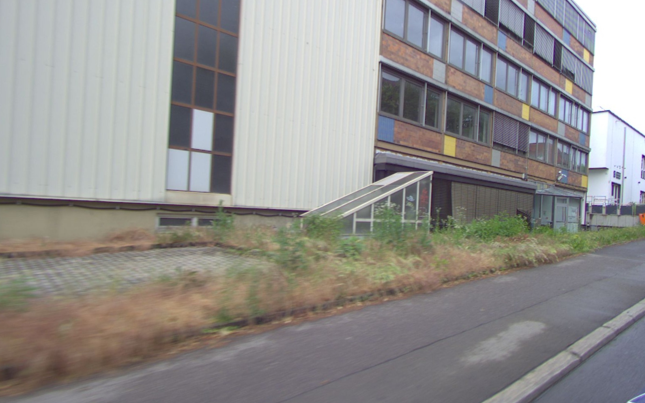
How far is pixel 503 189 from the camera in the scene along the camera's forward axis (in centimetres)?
2274

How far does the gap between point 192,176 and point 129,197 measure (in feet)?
5.89

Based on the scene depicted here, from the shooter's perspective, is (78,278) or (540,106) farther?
(540,106)

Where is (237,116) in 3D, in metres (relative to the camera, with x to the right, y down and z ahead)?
(-2.61, -2.50, 12.24)

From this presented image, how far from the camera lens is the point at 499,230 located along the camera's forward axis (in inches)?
557

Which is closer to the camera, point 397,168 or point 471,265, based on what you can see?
point 471,265

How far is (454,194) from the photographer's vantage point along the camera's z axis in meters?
19.3

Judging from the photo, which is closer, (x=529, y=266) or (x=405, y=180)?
(x=529, y=266)

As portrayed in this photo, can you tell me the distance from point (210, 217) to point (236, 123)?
2.84 m

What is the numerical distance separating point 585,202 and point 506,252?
31.8 m

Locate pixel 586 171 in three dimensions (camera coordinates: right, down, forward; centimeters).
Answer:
(2192, -240, 3380)

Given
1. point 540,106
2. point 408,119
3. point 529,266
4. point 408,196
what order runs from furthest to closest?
point 540,106 > point 408,119 > point 408,196 > point 529,266

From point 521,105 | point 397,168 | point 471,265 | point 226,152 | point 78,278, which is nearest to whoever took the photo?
point 78,278

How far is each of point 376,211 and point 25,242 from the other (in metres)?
7.99

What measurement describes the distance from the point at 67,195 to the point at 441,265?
27.8ft

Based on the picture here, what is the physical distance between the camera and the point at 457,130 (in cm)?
2473

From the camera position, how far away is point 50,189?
30.0 feet

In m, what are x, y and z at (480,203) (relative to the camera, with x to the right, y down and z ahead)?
(8.16, 0.11, 21.02)

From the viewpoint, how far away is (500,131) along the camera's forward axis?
23227 mm

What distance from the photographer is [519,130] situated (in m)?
25.0

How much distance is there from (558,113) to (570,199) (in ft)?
20.5

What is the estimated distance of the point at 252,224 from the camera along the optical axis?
12.6m

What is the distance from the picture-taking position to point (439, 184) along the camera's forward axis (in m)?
19.2
